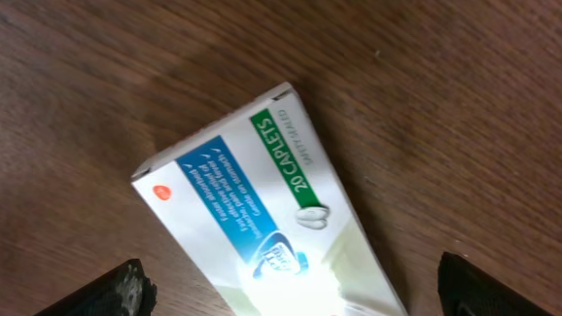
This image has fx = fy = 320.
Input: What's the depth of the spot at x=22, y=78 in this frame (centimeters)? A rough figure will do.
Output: 10
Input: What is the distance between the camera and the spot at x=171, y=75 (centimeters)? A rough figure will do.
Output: 10
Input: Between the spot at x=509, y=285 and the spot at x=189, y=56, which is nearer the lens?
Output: spot at x=189, y=56
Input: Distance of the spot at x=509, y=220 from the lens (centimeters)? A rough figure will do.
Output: 13
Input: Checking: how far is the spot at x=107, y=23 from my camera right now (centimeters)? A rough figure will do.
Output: 10
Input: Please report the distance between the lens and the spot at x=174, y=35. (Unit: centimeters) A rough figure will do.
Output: 10
